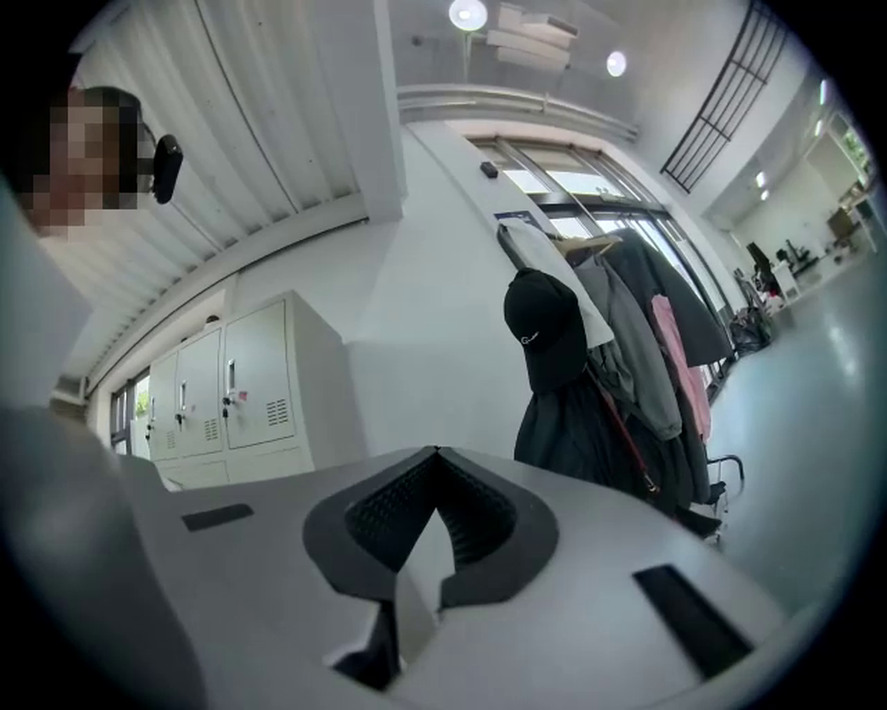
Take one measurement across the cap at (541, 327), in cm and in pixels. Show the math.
Physical size ≈ 13.0 cm
Edge pixels: (516, 337), (580, 313)
Apparent size = √((580 − 516)² + (337 − 313)²) = 68 px
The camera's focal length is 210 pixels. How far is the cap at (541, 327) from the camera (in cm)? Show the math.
Depth = focal length × physical size ÷ apparent size = 210 × 13.0 ÷ 68 = 40.1 cm
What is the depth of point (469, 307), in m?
1.086
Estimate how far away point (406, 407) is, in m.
0.923
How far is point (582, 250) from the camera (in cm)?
55.4
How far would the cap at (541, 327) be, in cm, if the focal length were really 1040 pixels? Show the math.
Depth = focal length × physical size ÷ apparent size = 1040 × 13.0 ÷ 68 = 198.8 cm
